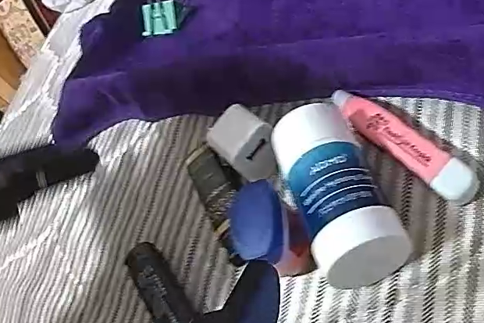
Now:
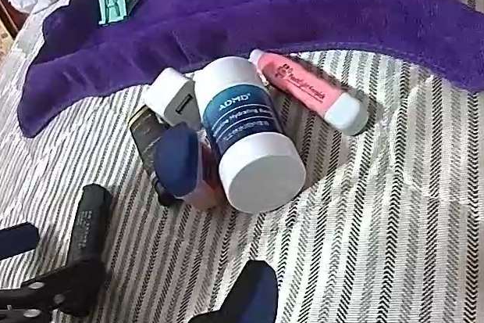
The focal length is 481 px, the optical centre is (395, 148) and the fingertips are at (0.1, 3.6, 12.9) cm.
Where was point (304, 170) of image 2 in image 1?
[409, 245]
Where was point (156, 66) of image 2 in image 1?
[219, 98]
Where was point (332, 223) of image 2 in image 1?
[442, 306]
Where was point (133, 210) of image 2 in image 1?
[195, 264]
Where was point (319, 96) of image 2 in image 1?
[423, 159]
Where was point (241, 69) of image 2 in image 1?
[331, 120]
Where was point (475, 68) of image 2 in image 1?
out of view
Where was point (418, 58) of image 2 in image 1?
out of view
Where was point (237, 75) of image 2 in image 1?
[328, 129]
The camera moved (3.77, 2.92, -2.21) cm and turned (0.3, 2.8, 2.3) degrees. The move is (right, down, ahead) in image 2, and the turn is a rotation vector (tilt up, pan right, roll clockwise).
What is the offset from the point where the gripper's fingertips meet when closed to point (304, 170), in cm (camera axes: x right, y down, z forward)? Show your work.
Match in image 1: (409, 245)
Lens distortion: small
Without the rotation = (409, 245) rotated by (-0.3, -2.8, -2.3) degrees = (389, 247)
Parallax in x = 389 - 304 = 85 px
Pixels from centre = 389 - 395 = -6 px
Depth = (focal length · move right - pixels from centre · move ahead) / parallax = (481 · 3.77 - (-6) · (-2.21)) / 85 = (1813.37 - 13.26) / 85 = 1800.11 / 85 = 21.2 cm
Right of the camera = (x - centre x) · depth / focal length = (304 - 395) · 21.2 / 481 = -4.0 cm
Down from the camera = (y - centre y) · depth / focal length = (170 - 148) · 21.2 / 481 = 1.0 cm
From the fingertips = (right, down, depth) - fingertips = (-4.0, 1.0, 21.2) - (0.1, 3.6, 12.9) = (-4.1, -2.6, 8.3) cm
Is that point where the fingertips would close? no
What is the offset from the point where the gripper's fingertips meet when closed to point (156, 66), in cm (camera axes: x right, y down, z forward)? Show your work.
Match in image 1: (219, 98)
Lens distortion: too large to triangulate
Depth ≈ 27.9 cm
Right of the camera ≈ -15.4 cm
Down from the camera ≈ -5.2 cm
From the fingertips = (right, down, depth) - fingertips = (-15.4, -5.2, 27.9) - (0.1, 3.6, 12.9) = (-15.5, -8.8, 15.0) cm
Is that point where the fingertips would close? no
